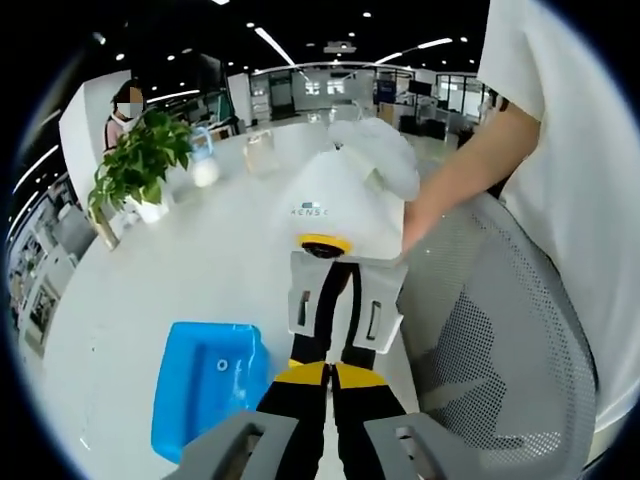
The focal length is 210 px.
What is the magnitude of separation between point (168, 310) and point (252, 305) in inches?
6.49

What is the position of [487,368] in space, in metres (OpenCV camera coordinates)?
(0.169, 0.118, 0.160)

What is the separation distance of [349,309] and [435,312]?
115 millimetres

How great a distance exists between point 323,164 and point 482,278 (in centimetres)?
22.0

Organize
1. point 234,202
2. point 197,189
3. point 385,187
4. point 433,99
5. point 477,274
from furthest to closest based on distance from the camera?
1. point 433,99
2. point 197,189
3. point 234,202
4. point 477,274
5. point 385,187

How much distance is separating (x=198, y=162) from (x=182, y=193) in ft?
0.491

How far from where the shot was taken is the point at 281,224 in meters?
0.093

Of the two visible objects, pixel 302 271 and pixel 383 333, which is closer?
pixel 383 333

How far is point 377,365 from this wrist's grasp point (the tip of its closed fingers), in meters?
0.128

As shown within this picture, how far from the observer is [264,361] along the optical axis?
20.9 cm

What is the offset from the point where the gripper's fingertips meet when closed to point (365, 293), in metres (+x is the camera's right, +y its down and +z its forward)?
(0.019, -0.036, 0.024)

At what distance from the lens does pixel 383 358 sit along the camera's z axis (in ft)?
0.725

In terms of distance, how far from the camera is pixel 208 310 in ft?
0.896

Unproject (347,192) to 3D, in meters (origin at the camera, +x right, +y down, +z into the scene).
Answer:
(0.007, -0.030, 0.089)

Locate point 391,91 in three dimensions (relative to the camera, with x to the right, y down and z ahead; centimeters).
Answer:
(144.2, -409.0, 373.5)

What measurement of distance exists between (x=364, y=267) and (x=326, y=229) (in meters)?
0.057

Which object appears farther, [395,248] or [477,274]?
[477,274]

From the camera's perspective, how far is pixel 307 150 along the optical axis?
0.769m

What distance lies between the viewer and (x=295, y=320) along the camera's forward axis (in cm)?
15.6

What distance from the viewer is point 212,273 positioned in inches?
12.82

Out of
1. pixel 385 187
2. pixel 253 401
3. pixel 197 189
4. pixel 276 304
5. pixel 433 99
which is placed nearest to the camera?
pixel 385 187

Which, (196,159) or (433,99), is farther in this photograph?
(433,99)

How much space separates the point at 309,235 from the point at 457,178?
0.595 feet

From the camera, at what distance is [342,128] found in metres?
0.091

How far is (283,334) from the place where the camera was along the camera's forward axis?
0.249 m

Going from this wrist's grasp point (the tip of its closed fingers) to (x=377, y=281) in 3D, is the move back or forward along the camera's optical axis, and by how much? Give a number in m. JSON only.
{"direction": "forward", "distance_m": 0.023}

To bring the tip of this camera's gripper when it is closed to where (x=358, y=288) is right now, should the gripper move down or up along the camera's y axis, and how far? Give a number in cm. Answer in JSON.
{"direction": "up", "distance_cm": 3.9}
